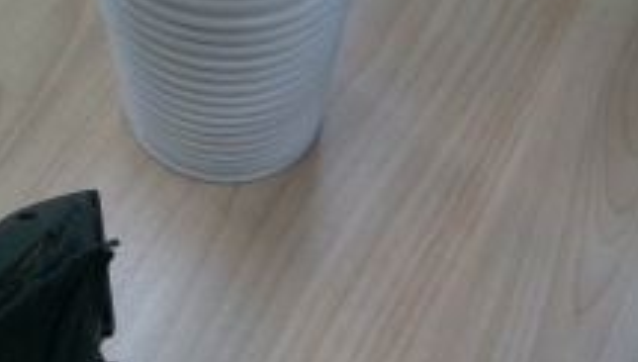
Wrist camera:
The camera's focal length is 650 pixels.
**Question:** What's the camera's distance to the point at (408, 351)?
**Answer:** 20.7 centimeters.

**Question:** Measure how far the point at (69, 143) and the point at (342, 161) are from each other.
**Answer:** They're about 9.6 centimeters apart.

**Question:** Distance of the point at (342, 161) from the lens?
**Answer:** 23.7 centimeters or so.

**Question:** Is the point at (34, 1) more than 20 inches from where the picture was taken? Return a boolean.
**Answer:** false

